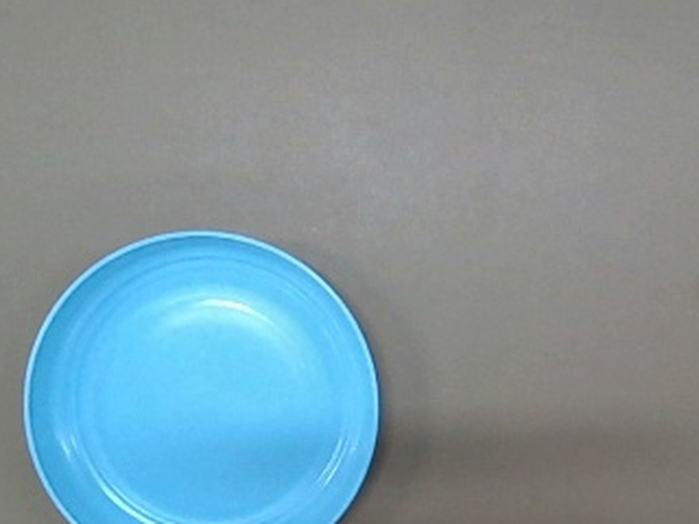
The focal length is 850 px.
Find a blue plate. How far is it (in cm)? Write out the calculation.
Location: (202, 396)
Opposite edges: (25, 406), (376, 406)
Size in the image = 376 - 25 = 351 px
Physical size ~ 19.7 cm
Depth = focal length * physical size / size in the image = 850 * 19.7 / 351 = 47.7 cm
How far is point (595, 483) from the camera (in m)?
0.504
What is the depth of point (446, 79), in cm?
49.3
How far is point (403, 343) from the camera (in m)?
0.499
